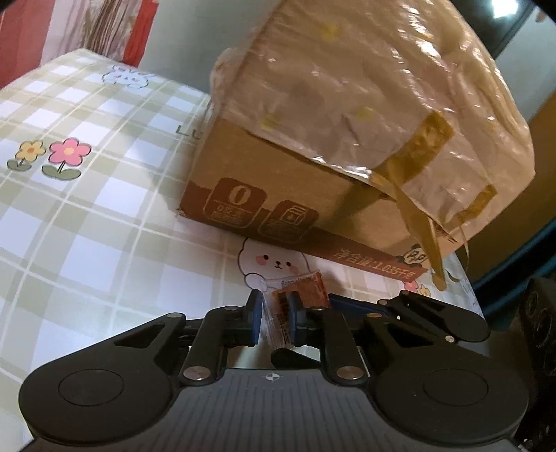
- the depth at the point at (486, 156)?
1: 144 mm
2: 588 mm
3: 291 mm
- 1
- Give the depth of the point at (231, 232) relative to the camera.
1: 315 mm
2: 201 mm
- 2
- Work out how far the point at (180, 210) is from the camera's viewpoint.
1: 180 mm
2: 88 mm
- 1
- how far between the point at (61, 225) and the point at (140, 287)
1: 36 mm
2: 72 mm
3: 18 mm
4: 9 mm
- 2
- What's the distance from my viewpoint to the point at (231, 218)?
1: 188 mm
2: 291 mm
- 1
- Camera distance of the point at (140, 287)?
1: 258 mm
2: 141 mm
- 2
